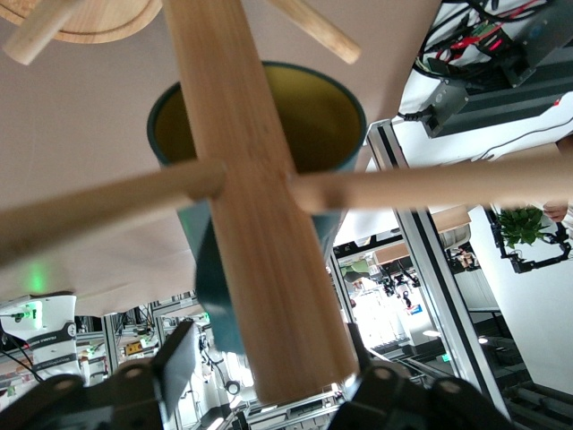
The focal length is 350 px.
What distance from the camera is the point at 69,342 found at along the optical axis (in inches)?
41.78

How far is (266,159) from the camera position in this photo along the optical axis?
8.7 centimetres

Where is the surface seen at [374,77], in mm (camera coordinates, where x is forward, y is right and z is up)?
(482, 119, 197)

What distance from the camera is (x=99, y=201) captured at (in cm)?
6.5

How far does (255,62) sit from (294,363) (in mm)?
79

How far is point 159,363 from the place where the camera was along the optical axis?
12.1 centimetres

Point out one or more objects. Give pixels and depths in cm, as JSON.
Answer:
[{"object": "post", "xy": [259, 234], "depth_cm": 8.1}]

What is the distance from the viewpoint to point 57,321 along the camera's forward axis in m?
1.060

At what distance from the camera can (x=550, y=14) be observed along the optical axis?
1.473 feet

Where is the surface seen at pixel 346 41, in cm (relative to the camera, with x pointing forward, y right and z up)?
(17.1, 2.8, 8.8)

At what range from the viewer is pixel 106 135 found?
0.430 meters

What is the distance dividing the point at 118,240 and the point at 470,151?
93.2 centimetres

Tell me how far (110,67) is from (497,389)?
1.991ft

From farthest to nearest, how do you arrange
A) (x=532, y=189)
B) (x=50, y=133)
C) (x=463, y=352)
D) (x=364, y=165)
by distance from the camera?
(x=364, y=165) → (x=463, y=352) → (x=50, y=133) → (x=532, y=189)

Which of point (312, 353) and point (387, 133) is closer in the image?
point (312, 353)

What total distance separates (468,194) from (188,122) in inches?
4.40

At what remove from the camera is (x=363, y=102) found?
0.538m

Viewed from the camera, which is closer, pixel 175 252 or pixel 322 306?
pixel 322 306
